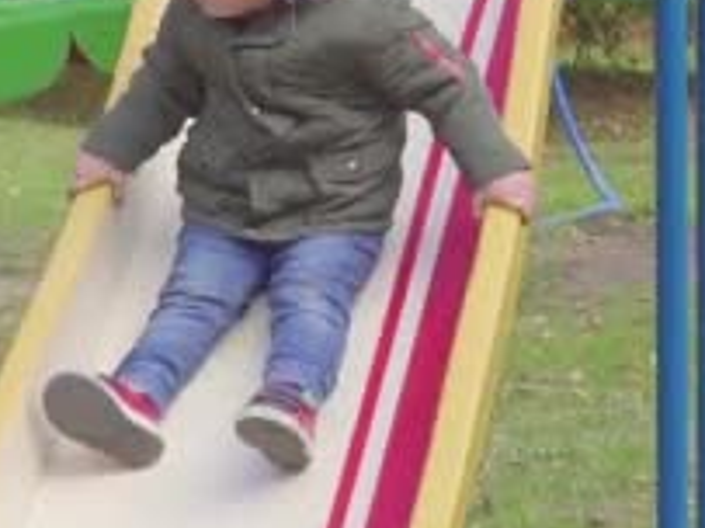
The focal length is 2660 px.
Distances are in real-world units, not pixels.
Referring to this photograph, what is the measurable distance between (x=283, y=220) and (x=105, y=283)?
1.02 ft

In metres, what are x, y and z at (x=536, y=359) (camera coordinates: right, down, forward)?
(0.60, 0.31, 8.79)

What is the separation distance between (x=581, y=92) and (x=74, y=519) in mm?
17100

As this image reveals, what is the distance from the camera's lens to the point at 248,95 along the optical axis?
13.4 ft

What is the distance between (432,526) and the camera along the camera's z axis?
3515 mm

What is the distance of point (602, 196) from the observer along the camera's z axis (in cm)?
1239

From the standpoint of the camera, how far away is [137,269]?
4.25 metres

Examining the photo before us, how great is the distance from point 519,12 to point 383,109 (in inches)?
16.4

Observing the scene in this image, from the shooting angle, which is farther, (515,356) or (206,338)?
(515,356)

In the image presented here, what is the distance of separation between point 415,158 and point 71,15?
735mm

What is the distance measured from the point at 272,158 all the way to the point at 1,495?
2.33 ft

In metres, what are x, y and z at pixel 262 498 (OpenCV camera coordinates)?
(-0.13, 0.33, 3.76)

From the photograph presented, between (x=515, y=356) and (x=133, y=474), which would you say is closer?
(x=133, y=474)

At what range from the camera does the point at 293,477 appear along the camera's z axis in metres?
3.78

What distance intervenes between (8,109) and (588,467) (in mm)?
14037

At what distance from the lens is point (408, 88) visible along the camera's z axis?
13.1 ft

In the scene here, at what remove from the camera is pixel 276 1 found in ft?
13.3

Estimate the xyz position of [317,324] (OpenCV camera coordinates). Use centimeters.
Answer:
(-5, 9, 388)

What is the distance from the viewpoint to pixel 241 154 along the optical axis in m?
4.12

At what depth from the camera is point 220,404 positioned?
3.96m
